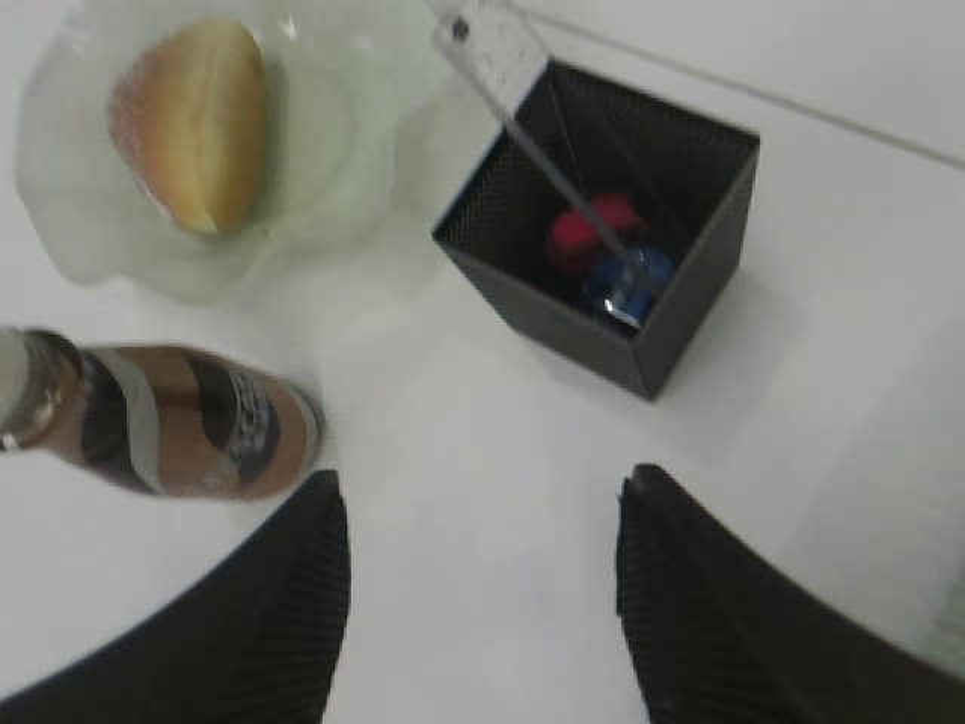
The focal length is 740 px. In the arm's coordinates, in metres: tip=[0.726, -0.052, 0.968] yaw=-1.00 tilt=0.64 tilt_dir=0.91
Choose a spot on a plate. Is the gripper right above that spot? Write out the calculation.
Plate: pixel (324, 144)
Where the gripper would land: (582, 469)
Error right in the picture ≈ -0.128 m
Error up in the picture ≈ 0.165 m
Picture right, in the arm's axes = (cos(yaw), sin(yaw)) = (cos(-1.00), sin(-1.00)) = (0.540, -0.841)
Picture up, in the arm's axes = (-sin(yaw), cos(yaw)) = (0.841, 0.540)
Move = error right * picture right + error up * picture up = -0.128 * (0.540, -0.841) + 0.165 * (0.841, 0.540) = (0.070, 0.197) m
Goal = tip + move = (0.726, -0.052) + (0.070, 0.197) = (0.796, 0.145) m
Length of the move = sqrt(0.070^2 + 0.197^2) = 0.209 m
Lined up (within 0.02 m)? 0.209 >= 0.02, so no
